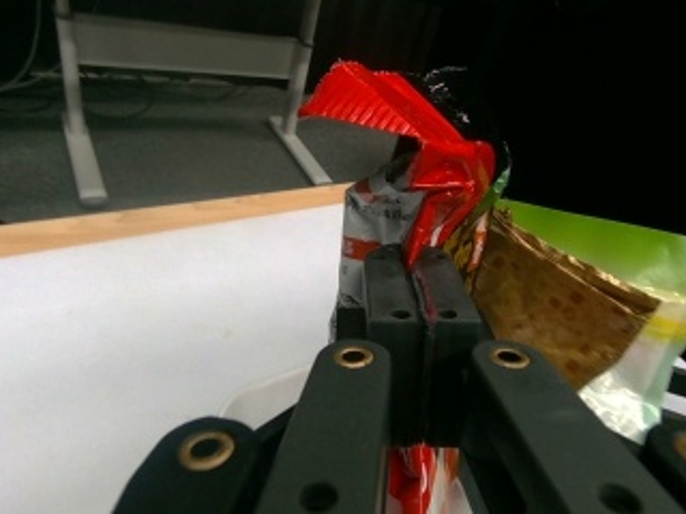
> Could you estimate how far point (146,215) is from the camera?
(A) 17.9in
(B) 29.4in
A
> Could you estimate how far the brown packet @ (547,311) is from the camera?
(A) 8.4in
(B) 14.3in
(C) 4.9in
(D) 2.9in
A
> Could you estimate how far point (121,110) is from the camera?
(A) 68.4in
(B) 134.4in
A
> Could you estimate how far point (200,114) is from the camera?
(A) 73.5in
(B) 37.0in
A
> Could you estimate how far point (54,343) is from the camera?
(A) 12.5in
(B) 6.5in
A
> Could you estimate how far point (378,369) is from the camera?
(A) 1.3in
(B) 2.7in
B
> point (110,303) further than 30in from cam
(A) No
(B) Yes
A
